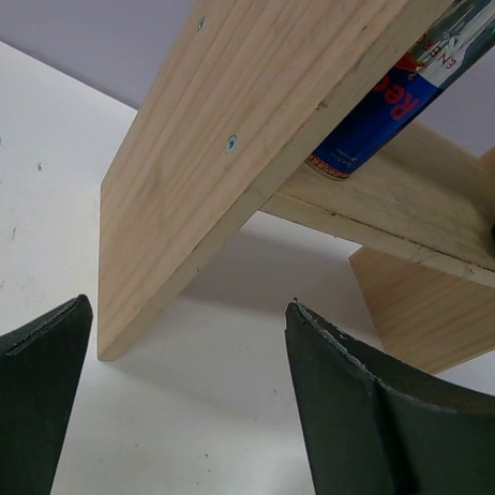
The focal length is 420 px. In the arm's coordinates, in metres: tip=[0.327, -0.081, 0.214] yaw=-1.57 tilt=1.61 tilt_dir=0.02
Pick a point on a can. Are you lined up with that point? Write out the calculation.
Can: at (473, 26)
Where the gripper would land if lowered straight down: (40, 457)
Offset right in the image ≈ 0.069 m
Offset up in the image ≈ 0.101 m
Image right, in the arm's axes = (cos(yaw), sin(yaw)) = (cos(-1.57), sin(-1.57)) = (0.001, -1.000)
Image up, in the arm's axes = (-sin(yaw), cos(yaw)) = (1.000, 0.001)
Move = offset right × image right + offset up × image up = 0.069 × (0.001, -1.000) + 0.101 × (1.000, 0.001) = (0.101, -0.069) m
Goal = tip + move = (0.327, -0.081) + (0.101, -0.069) = (0.428, -0.150) m
Length of the move = √(0.101² + (-0.069)²) = 0.122 m
Lined up (within 0.02 m)? 0.122 ≥ 0.02, so no
